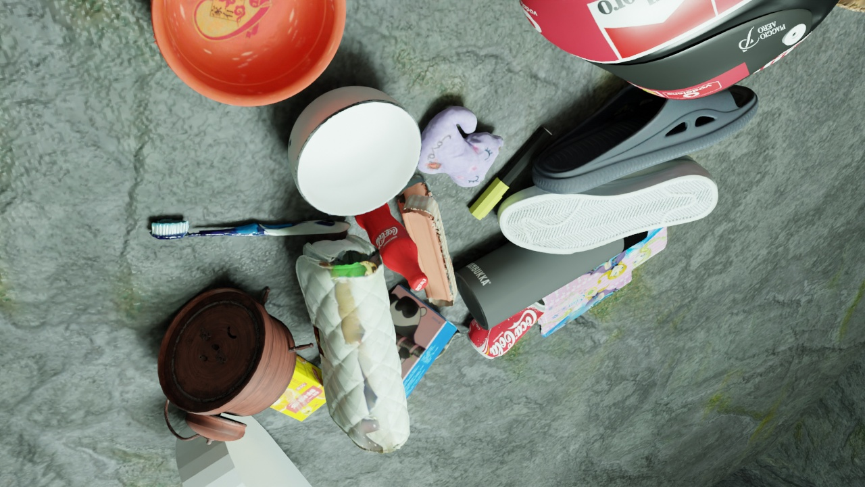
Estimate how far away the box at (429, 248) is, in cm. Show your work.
Opposite edges: (411, 179), (448, 306)
True size parallel to the image plane ≈ 14.9 cm
Size in the image = √((448 - 411)² + (306 - 179)²) = 132 px
Focal length ≈ 620 px
Depth = focal length · true size / size in the image = 620 · 14.9 / 132 = 70.0 cm
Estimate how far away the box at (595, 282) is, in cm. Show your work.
Opposite edges: (539, 321), (667, 239)
True size parallel to the image plane ≈ 23.1 cm
Size in the image = √((667 - 539)² + (321 - 239)²) = 152 px
Depth = focal length · true size / size in the image = 620 · 23.1 / 152 = 94.2 cm
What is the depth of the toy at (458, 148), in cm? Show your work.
Opposite edges: (464, 107), (424, 174)
True size parallel to the image plane ≈ 7.8 cm
Size in the image = √((464 - 424)² + (174 - 107)²) = 78 px
Depth = focal length · true size / size in the image = 620 · 7.8 / 78 = 62.0 cm
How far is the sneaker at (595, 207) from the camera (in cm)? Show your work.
Opposite edges: (500, 230), (717, 188)
True size parallel to the image plane ≈ 26.0 cm
Size in the image = √((717 - 500)² + (230 - 188)²) = 221 px
Depth = focal length · true size / size in the image = 620 · 26.0 / 221 = 72.9 cm
